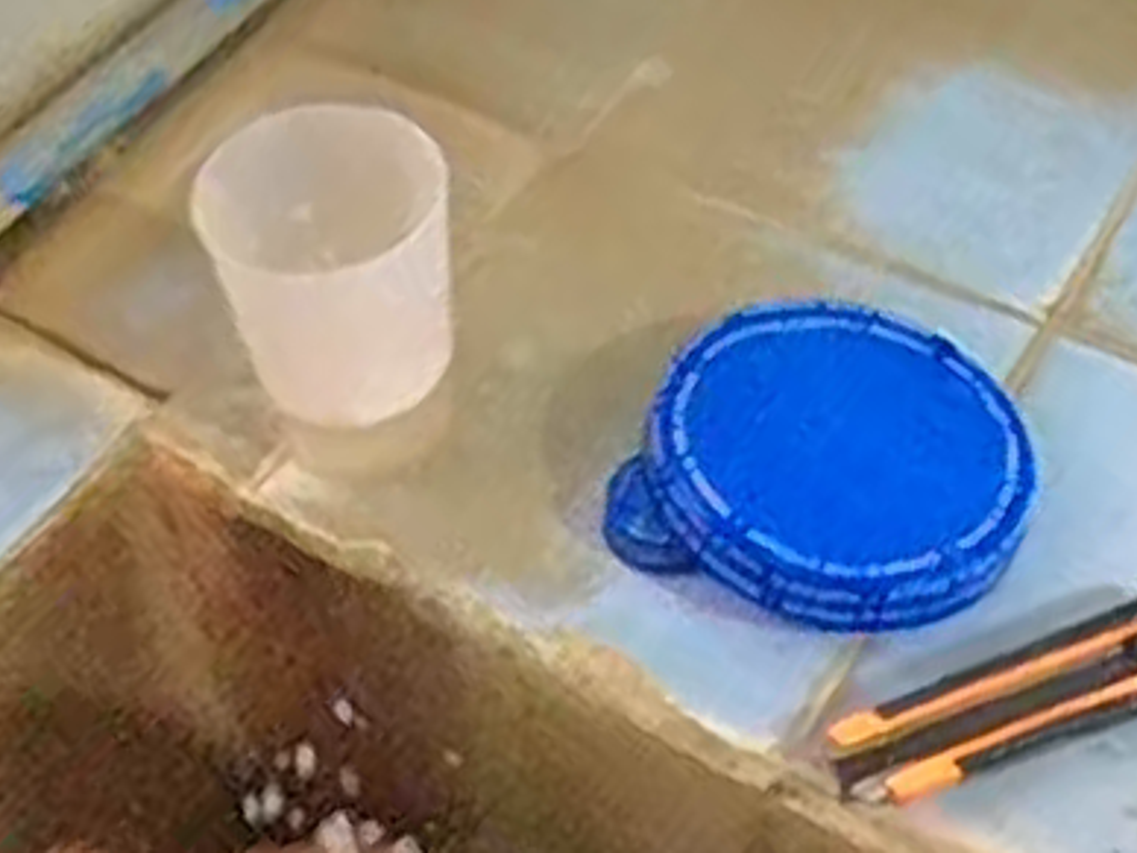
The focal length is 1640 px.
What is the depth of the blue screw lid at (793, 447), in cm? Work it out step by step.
Endpoints: (608, 480), (1039, 480)
True size ≈ 13.3 cm
Size in the image = 1039 − 608 = 431 px
Distance from the camera = focal length × true size ÷ size in the image = 1640 × 13.3 ÷ 431 = 50.6 cm
